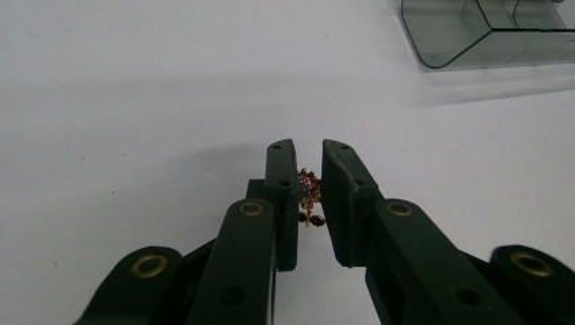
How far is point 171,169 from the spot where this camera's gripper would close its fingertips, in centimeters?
5.9

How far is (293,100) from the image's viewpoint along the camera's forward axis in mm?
152

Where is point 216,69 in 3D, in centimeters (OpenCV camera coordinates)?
(-3.5, -4.6, 14.4)

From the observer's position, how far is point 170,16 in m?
0.145

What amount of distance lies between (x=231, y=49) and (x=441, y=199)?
13.9 cm

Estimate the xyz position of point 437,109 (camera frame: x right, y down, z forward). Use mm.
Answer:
(94, -34, 183)

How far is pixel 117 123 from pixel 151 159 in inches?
0.81

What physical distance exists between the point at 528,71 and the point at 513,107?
4.4cm

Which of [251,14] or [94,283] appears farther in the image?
[251,14]

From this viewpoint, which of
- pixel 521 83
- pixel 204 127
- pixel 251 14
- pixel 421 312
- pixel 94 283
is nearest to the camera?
pixel 421 312

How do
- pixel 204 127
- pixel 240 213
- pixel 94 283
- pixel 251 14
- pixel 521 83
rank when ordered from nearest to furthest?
pixel 240 213 → pixel 94 283 → pixel 204 127 → pixel 251 14 → pixel 521 83

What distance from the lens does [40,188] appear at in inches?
4.23

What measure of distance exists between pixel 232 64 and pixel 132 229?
8.9 cm

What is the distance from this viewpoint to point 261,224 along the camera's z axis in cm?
6.9

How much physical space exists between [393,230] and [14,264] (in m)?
0.122

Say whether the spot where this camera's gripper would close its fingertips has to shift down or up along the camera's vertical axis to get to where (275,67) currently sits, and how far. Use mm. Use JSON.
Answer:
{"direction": "up", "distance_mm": 58}

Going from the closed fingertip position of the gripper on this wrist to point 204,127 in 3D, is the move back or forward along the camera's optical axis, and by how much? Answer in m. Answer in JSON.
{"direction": "forward", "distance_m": 0.020}

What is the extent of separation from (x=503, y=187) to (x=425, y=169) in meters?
0.060

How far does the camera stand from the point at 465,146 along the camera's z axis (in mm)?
181

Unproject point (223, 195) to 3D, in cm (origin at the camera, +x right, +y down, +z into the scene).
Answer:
(-2.8, 1.4, 12.7)

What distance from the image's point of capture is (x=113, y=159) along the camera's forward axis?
0.387ft

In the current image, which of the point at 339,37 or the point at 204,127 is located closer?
the point at 204,127

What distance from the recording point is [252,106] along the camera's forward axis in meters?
0.144

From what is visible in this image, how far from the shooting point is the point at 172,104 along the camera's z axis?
0.433 feet

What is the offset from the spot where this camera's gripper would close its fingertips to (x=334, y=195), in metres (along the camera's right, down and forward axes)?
(0.005, 0.003, -0.022)

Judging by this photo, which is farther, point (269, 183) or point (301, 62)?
point (301, 62)

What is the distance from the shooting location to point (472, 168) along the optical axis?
17.8 cm
